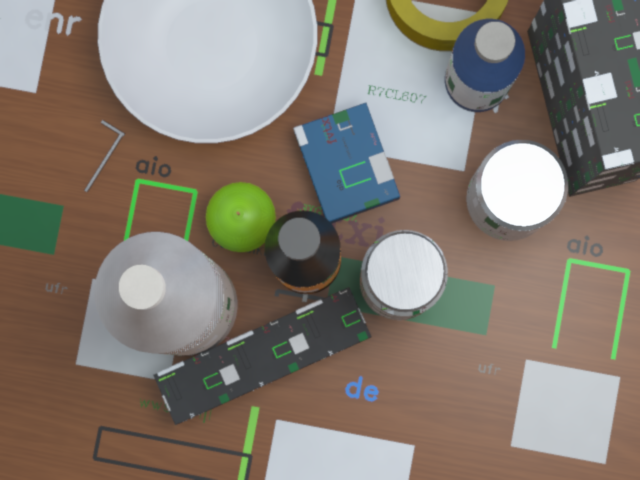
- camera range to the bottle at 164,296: 1.1 m
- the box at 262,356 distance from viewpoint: 1.3 m
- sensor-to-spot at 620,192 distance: 1.4 m
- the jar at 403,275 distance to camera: 1.2 m
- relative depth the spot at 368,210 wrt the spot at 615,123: 0.2 m
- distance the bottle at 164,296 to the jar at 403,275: 0.2 m
